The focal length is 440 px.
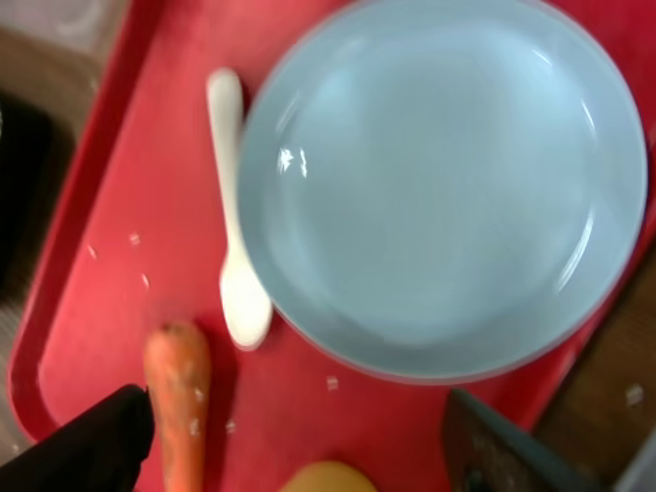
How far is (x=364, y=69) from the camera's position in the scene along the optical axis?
0.229 m

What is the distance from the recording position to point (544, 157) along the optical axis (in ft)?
0.696

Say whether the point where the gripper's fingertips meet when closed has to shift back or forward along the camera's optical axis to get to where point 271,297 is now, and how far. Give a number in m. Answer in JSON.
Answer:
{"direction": "forward", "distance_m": 0.142}

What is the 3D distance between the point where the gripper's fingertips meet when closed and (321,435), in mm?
175

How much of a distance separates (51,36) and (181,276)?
199 millimetres

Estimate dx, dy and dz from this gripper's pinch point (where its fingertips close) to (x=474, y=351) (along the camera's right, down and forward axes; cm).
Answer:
(7.7, 1.6, 12.3)

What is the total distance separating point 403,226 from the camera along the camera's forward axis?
23.3cm

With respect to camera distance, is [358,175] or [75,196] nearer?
[358,175]

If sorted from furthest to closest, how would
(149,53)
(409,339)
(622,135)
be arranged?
(149,53) → (409,339) → (622,135)

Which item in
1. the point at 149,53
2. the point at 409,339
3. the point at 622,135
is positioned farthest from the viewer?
the point at 149,53

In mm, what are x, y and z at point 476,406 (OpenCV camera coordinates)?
(27, 29, 83)

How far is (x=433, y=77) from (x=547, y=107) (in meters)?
0.053

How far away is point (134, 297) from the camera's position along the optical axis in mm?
285

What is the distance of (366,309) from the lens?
23.8 cm

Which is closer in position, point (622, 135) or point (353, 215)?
point (622, 135)

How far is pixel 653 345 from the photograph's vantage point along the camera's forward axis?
20.9cm

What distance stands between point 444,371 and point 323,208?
0.103 meters

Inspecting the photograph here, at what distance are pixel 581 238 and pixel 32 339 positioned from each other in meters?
0.350

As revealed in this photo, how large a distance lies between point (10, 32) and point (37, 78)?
0.151ft

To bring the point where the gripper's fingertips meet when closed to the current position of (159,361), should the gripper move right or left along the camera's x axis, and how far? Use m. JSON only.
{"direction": "left", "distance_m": 0.086}

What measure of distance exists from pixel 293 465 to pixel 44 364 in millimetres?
200

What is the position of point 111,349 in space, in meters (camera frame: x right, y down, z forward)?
(-0.149, 0.071, 0.292)

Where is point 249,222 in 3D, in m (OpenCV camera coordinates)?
(-0.043, -0.013, 0.240)

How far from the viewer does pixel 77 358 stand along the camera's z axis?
0.301 meters

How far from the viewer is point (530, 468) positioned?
2.49 inches

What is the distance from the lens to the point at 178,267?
27.4 cm

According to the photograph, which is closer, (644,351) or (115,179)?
(644,351)
